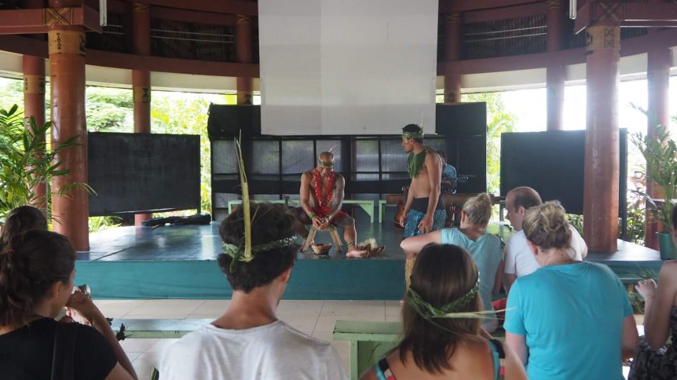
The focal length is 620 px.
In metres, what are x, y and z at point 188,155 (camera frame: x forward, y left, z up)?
(9.52, 2.26, 0.51)

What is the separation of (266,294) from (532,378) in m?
1.08

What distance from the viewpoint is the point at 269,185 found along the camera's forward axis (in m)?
10.3

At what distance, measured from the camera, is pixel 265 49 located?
958 centimetres

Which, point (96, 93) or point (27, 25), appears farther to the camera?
point (96, 93)

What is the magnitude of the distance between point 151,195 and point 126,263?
3.16 m

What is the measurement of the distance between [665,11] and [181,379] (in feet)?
21.4

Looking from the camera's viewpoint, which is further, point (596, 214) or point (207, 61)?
point (207, 61)

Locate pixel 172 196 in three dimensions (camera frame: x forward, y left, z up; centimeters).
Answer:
(939, 247, -10)

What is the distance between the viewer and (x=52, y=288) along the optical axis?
1657mm

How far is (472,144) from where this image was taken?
10.0 metres

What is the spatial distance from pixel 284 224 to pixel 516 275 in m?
2.00

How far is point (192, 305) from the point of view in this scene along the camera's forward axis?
582 centimetres

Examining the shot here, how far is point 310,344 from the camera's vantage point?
1.35 metres

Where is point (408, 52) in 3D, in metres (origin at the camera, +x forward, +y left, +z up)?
(9.42, -1.06, 2.08)

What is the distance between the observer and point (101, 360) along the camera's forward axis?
5.10 feet

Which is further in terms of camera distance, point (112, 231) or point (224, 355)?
point (112, 231)

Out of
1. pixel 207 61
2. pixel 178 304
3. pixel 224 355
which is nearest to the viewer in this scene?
pixel 224 355

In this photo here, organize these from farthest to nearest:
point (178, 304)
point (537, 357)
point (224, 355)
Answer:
point (178, 304)
point (537, 357)
point (224, 355)

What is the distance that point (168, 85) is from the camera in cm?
1060

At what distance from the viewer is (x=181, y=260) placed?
20.0 feet

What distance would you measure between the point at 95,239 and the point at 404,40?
5181 mm

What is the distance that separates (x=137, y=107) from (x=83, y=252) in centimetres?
372
